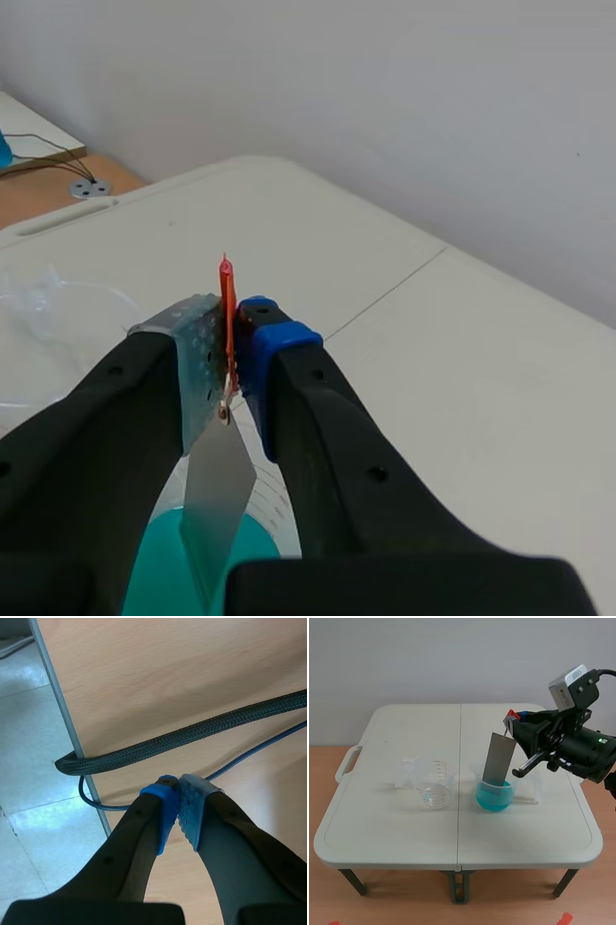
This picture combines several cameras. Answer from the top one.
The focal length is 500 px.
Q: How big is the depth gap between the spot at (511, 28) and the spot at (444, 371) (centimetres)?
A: 7.0cm
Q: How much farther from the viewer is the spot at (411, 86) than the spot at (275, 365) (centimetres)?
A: 46.5cm
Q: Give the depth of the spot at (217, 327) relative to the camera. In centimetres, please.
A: 12.3cm
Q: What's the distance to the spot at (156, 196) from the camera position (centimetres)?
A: 52.0cm
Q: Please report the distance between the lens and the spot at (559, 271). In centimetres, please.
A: 56.0cm
